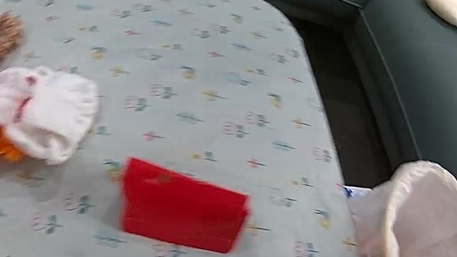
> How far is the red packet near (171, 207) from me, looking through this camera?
Its depth is about 0.238 m.
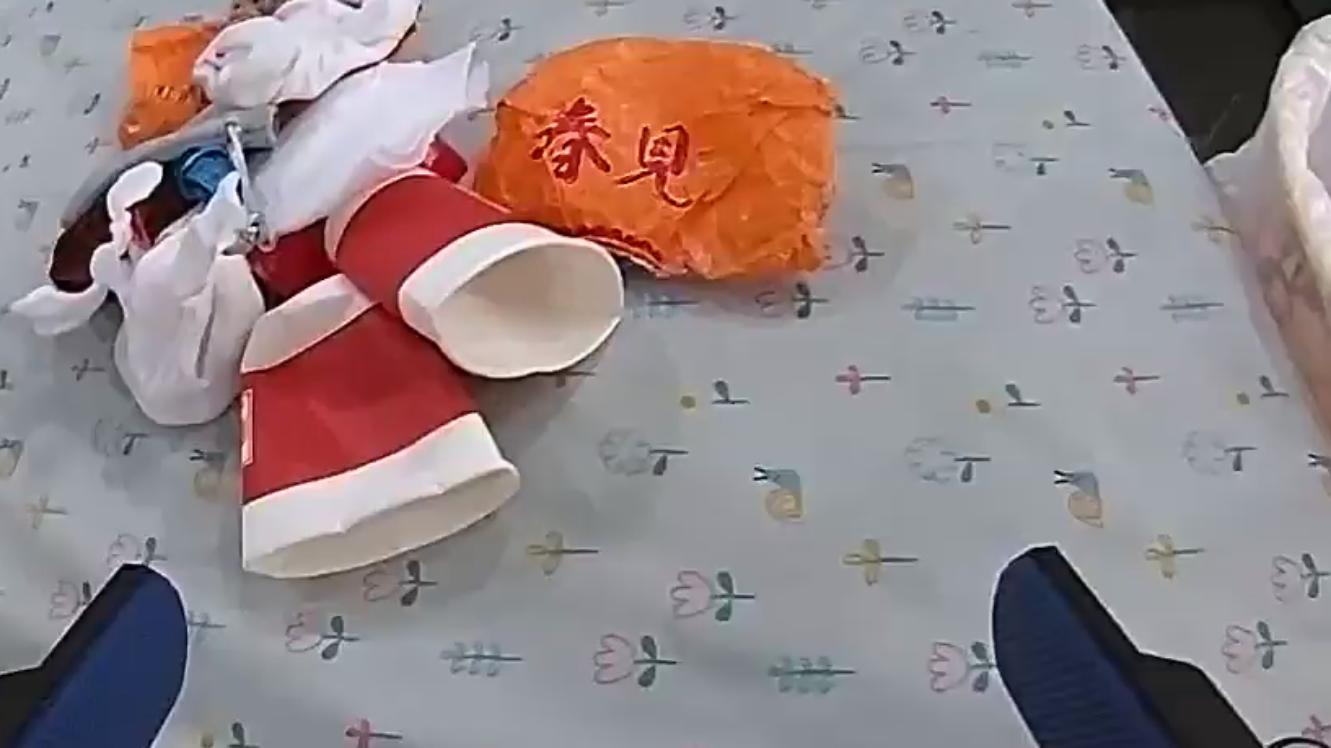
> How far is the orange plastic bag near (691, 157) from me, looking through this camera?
Its depth is about 0.361 m.
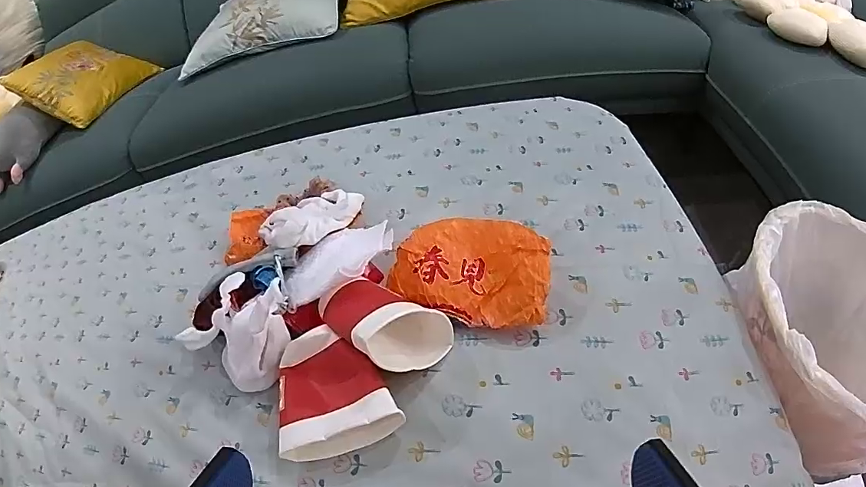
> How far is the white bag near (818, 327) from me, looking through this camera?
Its depth is about 0.445 m.
